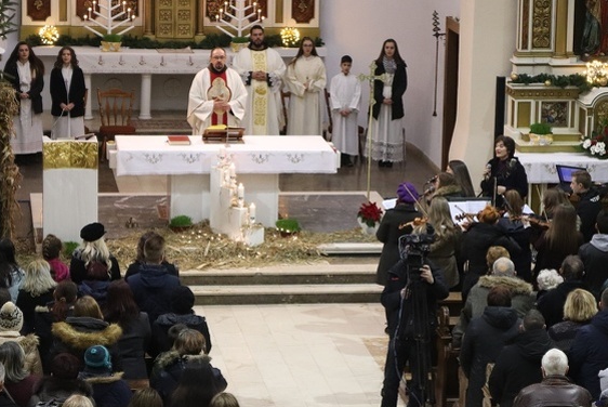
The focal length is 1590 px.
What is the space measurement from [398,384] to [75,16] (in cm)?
1271

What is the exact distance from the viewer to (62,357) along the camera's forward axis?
8585 millimetres

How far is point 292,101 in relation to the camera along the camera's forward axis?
21000 millimetres

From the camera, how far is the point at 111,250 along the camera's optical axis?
15607 millimetres

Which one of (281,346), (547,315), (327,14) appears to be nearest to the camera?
(547,315)

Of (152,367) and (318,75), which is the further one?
(318,75)

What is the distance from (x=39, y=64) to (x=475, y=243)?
950 cm

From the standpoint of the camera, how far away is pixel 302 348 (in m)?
13.9

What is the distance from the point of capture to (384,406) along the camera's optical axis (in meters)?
11.3

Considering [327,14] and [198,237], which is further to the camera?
[327,14]

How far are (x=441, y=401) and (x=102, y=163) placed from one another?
10065 mm

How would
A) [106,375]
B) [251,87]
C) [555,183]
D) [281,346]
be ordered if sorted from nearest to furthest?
[106,375]
[281,346]
[555,183]
[251,87]

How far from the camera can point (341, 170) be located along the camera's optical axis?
20.5 metres

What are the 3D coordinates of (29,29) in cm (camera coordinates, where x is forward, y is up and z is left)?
(2232, 242, 383)

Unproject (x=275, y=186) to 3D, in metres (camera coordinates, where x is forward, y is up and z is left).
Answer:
(16.44, 0.17, 0.30)

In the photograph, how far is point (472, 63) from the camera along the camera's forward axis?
57.8 feet

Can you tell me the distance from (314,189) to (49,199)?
179 inches

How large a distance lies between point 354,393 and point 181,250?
3.60 meters

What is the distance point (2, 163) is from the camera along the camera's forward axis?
15.1 m

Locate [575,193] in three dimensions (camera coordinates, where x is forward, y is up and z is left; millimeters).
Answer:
(13659, 89, -2340)

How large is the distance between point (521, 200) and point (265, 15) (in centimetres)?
1078

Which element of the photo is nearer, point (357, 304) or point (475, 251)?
point (475, 251)

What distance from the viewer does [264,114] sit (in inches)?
793
